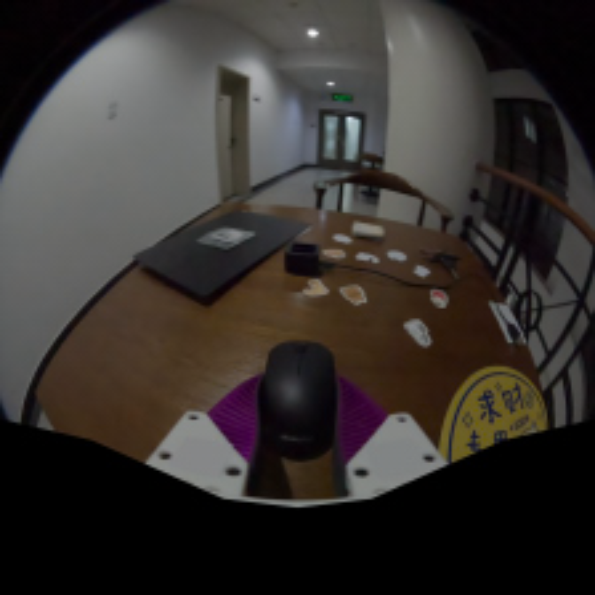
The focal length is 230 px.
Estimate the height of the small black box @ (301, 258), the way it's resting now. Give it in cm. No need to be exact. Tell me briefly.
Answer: Its top is 3 centimeters up.
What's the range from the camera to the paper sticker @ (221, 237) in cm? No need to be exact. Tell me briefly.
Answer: Maybe 42 centimeters.
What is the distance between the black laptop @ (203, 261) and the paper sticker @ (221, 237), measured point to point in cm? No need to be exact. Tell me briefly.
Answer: My estimate is 9 centimeters.
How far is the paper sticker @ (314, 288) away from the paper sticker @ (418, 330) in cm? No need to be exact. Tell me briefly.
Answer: I'd say 15 centimeters.
